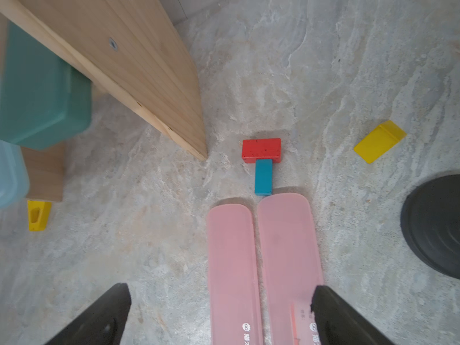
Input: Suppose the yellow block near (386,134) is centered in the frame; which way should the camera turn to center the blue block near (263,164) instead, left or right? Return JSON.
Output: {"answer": "left"}
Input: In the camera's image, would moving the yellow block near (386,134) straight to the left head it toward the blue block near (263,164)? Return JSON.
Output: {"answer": "yes"}
